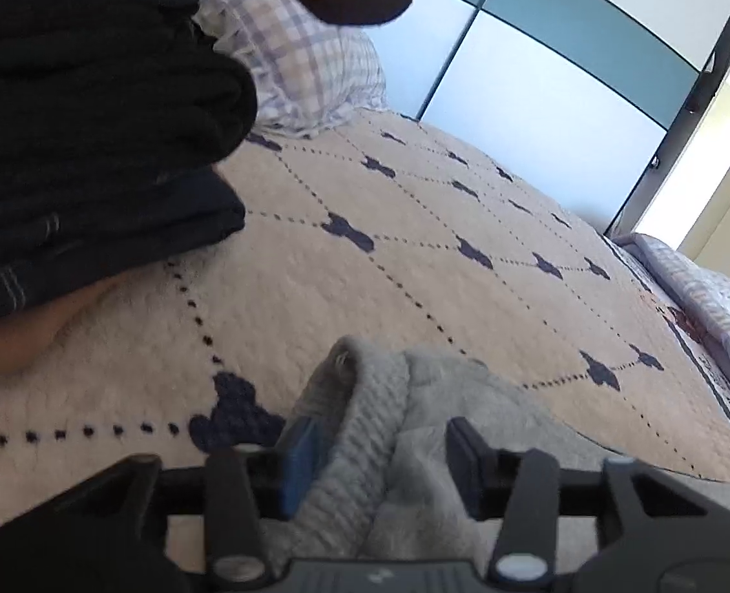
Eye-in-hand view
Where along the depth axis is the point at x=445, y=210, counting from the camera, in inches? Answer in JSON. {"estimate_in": 27.9}
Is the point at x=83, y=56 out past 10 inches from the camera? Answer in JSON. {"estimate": false}
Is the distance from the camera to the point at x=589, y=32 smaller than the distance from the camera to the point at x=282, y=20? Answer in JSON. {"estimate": false}
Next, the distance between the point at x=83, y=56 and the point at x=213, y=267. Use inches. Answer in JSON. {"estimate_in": 7.5}
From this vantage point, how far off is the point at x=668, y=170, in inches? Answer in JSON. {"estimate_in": 64.1}
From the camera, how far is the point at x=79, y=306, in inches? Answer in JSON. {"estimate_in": 8.1}
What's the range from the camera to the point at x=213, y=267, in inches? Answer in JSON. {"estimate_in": 12.7}
